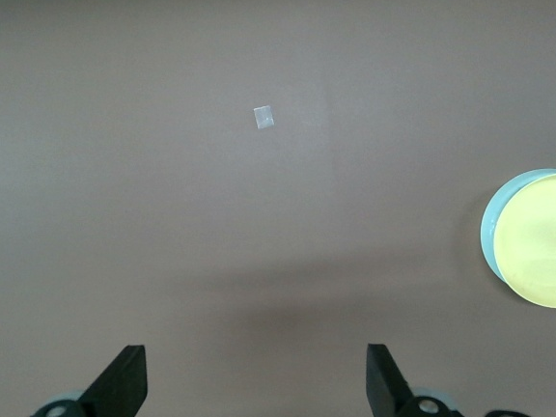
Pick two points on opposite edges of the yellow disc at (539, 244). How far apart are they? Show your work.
Actual size ≈ 17.7 cm
Edges: (539, 179), (539, 304)
Apparent size = 304 − 179 = 125 px
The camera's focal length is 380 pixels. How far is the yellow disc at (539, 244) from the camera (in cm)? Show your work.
Distance = focal length × actual size ÷ apparent size = 380 × 17.7 ÷ 125 = 53.8 cm
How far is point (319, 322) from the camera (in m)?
0.564
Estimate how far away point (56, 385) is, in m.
0.600
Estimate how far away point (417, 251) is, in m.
0.546
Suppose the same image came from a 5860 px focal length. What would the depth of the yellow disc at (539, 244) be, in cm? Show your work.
Distance = focal length × actual size ÷ apparent size = 5860 × 17.7 ÷ 125 = 829.8 cm
